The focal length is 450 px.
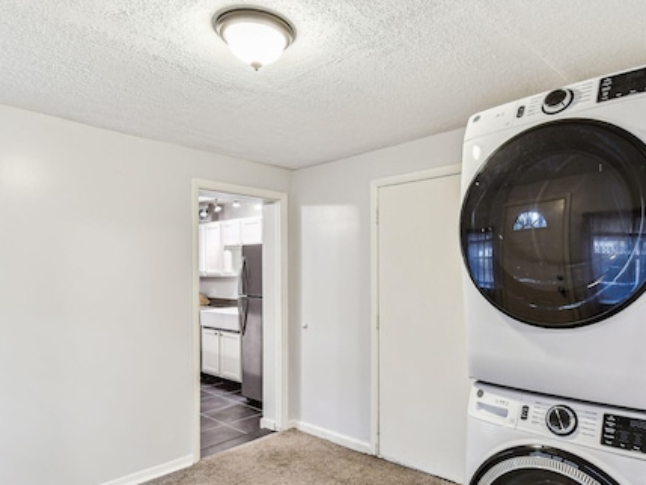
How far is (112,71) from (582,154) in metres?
2.08

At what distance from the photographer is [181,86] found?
2.42m

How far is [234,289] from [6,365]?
12.4ft

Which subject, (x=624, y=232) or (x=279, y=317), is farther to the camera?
(x=279, y=317)

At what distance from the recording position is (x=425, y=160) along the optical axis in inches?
122

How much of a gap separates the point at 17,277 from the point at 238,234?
3.29 m

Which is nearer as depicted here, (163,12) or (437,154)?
(163,12)

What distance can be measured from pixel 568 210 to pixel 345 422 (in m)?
2.78

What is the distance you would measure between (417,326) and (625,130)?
2077 mm

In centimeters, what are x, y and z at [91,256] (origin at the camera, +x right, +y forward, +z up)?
(-144, 303, -10)

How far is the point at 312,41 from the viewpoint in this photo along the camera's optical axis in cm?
189

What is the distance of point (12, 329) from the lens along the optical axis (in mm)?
2734

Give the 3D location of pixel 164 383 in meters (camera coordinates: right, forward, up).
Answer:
(-1.10, 3.28, -1.00)

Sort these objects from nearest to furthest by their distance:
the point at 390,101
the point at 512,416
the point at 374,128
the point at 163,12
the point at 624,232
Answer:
1. the point at 624,232
2. the point at 512,416
3. the point at 163,12
4. the point at 390,101
5. the point at 374,128

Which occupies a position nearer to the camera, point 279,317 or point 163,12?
point 163,12

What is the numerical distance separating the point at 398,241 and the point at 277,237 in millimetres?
1228

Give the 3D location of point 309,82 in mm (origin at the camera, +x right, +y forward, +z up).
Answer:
(-55, 2289, 793)

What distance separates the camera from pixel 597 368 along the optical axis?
1.24 m

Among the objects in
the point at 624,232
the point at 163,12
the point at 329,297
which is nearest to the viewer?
the point at 624,232

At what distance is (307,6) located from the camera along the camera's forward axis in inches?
64.9

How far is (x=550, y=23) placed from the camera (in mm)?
1663

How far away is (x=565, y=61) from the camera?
1941mm

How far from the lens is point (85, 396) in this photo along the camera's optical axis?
295 cm
